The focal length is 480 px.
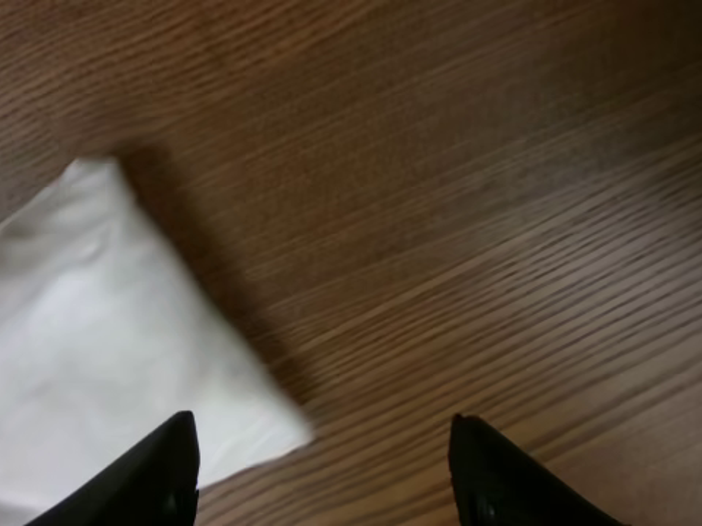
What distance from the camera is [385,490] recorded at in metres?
0.273

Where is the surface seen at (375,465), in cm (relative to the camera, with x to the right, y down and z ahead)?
(1.3, 11.4, 26.6)

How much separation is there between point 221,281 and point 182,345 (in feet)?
0.125

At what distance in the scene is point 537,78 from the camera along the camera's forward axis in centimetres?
21.4

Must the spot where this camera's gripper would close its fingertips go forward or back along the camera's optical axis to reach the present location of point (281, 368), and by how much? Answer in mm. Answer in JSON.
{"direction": "forward", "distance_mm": 143}

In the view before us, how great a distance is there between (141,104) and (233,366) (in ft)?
0.416

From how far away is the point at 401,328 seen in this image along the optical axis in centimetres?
24.2

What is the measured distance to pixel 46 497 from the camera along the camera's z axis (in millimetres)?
239

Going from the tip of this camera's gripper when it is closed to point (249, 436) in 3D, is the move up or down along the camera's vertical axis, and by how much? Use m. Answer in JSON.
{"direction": "down", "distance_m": 0.057}

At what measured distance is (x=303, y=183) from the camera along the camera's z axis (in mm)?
212

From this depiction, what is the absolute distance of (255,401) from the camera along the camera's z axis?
0.241 meters

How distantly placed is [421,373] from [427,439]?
0.043m

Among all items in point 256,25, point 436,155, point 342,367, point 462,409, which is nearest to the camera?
point 256,25

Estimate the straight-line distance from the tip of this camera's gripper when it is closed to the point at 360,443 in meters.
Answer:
0.178

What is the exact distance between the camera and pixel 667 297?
0.861 feet

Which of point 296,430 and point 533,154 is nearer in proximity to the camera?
point 533,154

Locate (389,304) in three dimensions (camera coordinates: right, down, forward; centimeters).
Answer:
(1.9, 2.1, 23.7)

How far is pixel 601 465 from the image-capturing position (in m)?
0.294

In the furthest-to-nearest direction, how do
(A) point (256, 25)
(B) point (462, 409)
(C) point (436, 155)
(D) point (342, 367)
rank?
(B) point (462, 409)
(D) point (342, 367)
(C) point (436, 155)
(A) point (256, 25)

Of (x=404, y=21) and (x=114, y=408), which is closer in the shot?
(x=404, y=21)

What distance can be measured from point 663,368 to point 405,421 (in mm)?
153

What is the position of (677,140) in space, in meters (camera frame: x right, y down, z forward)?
(0.159, -0.060, 0.235)

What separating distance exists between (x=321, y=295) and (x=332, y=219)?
0.038 meters

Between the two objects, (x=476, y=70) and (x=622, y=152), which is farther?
(x=622, y=152)

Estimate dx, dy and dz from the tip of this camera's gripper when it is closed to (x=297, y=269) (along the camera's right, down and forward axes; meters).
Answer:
(-0.022, -0.031, 0.129)

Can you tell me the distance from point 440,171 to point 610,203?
91 mm

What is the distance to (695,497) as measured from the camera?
0.316m
